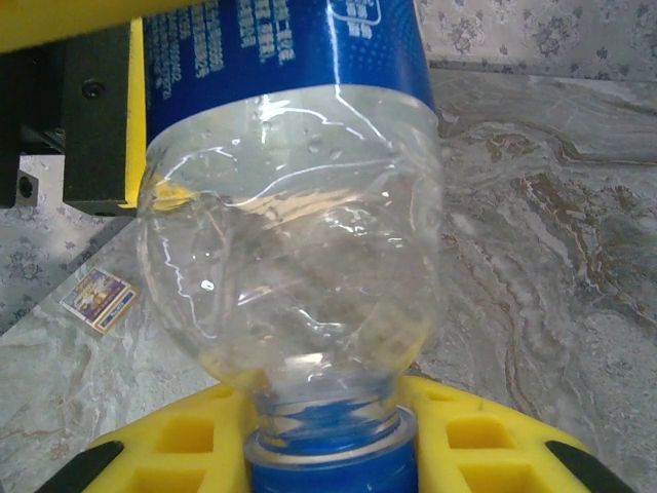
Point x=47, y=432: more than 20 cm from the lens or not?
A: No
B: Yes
B: Yes
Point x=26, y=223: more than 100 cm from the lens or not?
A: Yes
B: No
B: No
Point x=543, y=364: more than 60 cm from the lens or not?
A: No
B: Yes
A: No
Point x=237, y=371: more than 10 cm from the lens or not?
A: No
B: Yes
A: No
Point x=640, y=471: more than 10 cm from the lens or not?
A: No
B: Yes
B: Yes
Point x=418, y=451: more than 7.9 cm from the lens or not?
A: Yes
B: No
B: No
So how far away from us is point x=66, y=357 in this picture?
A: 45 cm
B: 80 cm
A: 45 cm
